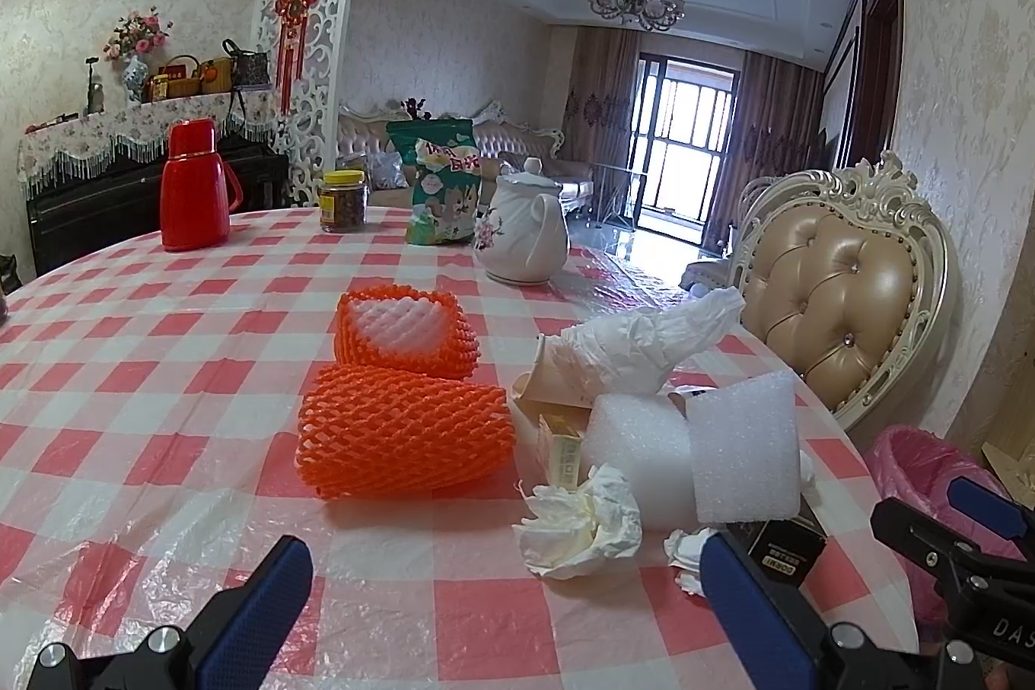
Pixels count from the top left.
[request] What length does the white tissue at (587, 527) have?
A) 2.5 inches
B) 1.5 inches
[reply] A)
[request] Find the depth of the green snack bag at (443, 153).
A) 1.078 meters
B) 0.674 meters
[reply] B)
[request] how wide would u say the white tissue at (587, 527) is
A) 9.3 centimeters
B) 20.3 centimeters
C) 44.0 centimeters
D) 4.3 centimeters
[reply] D)
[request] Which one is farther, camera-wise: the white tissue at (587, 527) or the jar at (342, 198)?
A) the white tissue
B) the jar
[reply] B)
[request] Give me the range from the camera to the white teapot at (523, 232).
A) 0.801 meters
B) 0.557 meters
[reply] B)
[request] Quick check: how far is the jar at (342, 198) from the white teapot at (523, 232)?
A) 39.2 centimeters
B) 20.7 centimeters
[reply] A)
